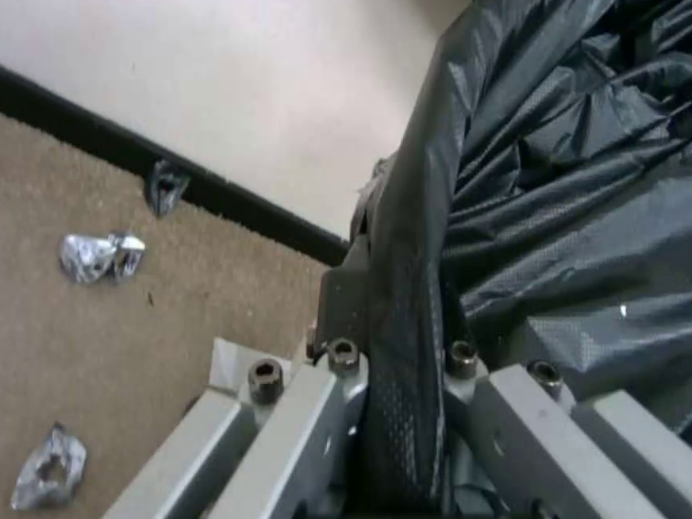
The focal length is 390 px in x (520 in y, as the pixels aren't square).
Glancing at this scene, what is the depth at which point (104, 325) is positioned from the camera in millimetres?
457

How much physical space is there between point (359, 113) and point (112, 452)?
41.5 centimetres

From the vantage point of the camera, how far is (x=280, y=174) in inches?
22.76

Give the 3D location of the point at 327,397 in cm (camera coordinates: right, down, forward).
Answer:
(-0.4, 2.3, 8.4)

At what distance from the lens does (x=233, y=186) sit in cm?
59.0

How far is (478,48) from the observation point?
0.449 feet

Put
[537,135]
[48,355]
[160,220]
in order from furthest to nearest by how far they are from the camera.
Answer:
1. [160,220]
2. [48,355]
3. [537,135]

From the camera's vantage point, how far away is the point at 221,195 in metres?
0.595

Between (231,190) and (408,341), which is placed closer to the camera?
(408,341)

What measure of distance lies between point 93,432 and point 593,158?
1.574ft

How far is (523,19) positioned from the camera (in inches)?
5.97

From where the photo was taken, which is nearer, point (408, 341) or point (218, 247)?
point (408, 341)

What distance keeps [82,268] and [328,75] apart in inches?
13.62

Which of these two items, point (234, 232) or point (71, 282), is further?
point (234, 232)

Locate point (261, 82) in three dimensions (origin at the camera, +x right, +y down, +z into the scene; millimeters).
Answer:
(-104, -165, 486)

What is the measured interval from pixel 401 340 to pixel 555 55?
0.430ft

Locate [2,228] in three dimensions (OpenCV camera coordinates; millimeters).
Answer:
(-392, -27, 442)

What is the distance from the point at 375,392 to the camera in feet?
0.326

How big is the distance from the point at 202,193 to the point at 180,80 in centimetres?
13.9

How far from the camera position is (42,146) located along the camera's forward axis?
506 mm

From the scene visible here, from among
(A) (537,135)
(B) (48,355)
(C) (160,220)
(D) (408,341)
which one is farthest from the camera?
(C) (160,220)

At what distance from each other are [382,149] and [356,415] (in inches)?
18.83

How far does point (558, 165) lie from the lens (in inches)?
6.93
